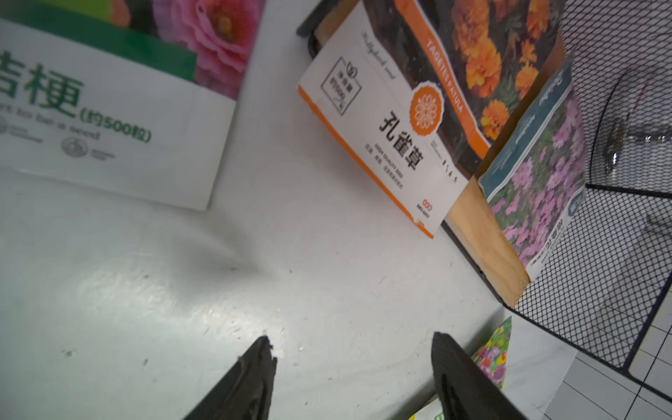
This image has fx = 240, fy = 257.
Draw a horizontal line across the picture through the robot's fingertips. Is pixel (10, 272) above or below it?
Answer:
Pixel (10, 272) appears above the robot's fingertips in the picture.
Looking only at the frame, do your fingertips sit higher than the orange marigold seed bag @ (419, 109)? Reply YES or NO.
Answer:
NO.
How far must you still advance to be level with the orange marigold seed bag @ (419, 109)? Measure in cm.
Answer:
About 5.5cm.
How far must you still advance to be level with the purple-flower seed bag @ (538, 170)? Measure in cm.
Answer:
About 11.1cm.
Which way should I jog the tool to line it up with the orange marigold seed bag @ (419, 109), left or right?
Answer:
For the orange marigold seed bag @ (419, 109), it's right.
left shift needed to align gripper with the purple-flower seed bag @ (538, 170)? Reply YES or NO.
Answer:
NO.
